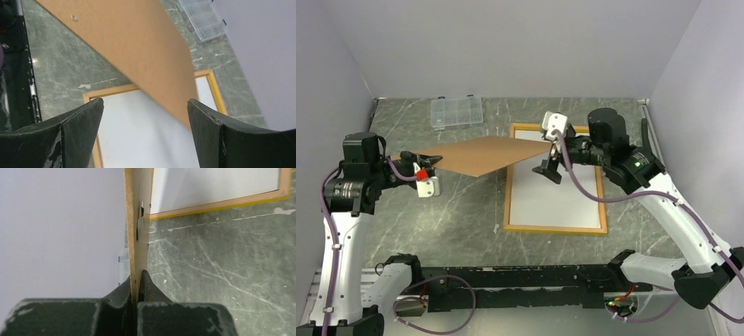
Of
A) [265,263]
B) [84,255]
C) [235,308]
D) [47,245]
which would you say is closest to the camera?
[265,263]

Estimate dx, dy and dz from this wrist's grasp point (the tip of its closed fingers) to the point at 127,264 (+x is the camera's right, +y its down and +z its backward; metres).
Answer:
(-0.079, 0.033, -0.496)

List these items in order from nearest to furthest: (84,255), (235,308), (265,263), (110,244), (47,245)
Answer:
(265,263)
(235,308)
(47,245)
(84,255)
(110,244)

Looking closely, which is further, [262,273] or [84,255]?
[84,255]

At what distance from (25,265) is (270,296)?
0.68m

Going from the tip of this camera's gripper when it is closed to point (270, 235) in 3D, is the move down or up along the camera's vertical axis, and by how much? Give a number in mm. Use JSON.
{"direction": "up", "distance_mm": 55}

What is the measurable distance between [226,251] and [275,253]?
9.7 cm

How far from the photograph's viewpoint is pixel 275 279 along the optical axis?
308 mm

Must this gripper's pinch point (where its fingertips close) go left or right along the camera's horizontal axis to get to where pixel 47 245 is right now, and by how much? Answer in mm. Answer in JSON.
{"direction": "left", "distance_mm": 349}

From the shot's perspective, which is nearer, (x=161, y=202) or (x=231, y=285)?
(x=231, y=285)

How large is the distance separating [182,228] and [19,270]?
1.779 ft

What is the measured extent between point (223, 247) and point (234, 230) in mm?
49

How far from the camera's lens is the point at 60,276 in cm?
55.6

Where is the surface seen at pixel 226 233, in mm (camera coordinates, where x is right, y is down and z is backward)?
(203, -51, -385)

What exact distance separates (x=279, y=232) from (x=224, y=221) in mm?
117

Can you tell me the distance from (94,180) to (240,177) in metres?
0.55

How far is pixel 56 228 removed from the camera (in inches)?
21.58

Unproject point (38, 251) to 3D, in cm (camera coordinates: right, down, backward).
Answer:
(-37.5, -0.5, -51.2)

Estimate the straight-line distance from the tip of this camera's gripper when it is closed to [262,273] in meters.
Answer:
0.31

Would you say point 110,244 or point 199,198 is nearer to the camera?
point 199,198

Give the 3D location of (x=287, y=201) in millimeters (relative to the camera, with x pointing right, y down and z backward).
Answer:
(282, -103, -301)

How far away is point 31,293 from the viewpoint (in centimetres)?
49.9

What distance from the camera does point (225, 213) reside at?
0.39m

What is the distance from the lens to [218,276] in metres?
0.39

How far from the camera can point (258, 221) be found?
33.6 cm

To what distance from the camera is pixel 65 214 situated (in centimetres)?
56.8

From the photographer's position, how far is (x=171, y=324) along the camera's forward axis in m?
0.03
